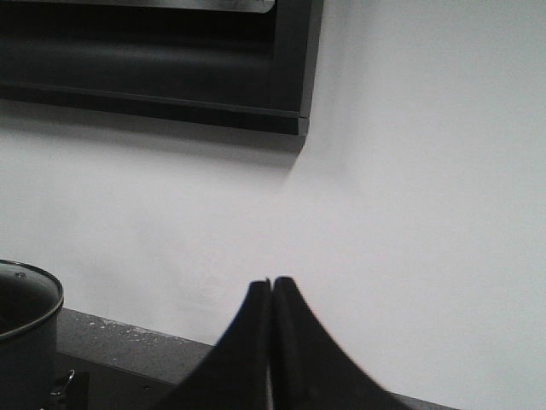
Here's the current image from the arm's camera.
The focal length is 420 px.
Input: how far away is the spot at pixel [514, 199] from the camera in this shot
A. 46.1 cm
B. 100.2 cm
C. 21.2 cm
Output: A
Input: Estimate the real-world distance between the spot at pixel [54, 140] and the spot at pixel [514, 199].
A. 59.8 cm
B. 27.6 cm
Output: A
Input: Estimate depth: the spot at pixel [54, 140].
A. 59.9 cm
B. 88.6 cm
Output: A
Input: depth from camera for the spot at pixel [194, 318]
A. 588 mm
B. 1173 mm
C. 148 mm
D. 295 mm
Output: A
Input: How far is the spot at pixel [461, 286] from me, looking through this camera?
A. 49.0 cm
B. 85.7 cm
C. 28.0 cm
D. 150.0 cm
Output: A
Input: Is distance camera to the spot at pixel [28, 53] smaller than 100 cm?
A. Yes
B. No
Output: A
